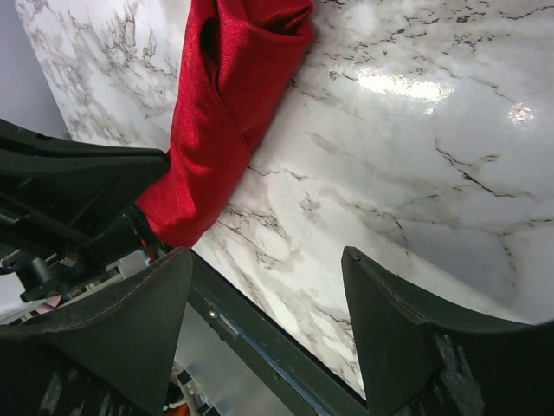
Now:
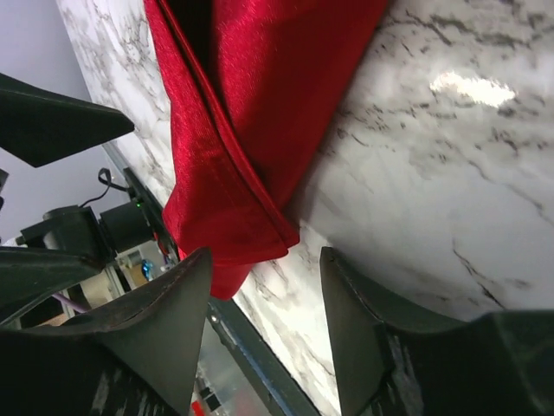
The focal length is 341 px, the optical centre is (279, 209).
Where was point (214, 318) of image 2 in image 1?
[212, 314]
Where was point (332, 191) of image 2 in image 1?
[328, 132]
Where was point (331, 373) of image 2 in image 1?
[339, 320]
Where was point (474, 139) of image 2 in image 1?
[441, 48]
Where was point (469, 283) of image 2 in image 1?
[452, 173]
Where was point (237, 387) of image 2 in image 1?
[240, 385]
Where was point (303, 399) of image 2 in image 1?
[312, 365]
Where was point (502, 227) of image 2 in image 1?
[471, 114]
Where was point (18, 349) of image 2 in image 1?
on the gripper
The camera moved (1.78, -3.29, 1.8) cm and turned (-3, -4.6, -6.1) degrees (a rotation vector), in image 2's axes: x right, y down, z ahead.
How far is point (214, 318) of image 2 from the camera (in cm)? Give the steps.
In image 1: (212, 314)
Lens distortion: small
With the camera's turn undone = (212, 314) rotated by (3, 4.6, 6.1) degrees = (231, 287)
Disparity in y = 287 − 318 = -31 px
Pixels from centre = 287 − 209 = 78 px
Depth = (focal length × move down − pixels from centre × move ahead) / disparity = (341 × (-3.29) − 78 × 1.8) / (-31) = (-1121.89 − 140.4) / (-31) = -1262.29 / (-31) = 40.7 cm
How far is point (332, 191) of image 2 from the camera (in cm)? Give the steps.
In image 1: (328, 132)
Lens distortion: small
With the camera's turn undone = (328, 132) rotated by (3, 4.6, 6.1) degrees = (366, 119)
Disparity in y = 119 − 191 = -72 px
Pixels from centre = 119 − 209 = -90 px
Depth = (focal length × move down − pixels from centre × move ahead) / disparity = (341 × (-3.29) − (-90) × 1.8) / (-72) = (-1121.89 − (-162)) / (-72) = -959.89 / (-72) = 13.3 cm
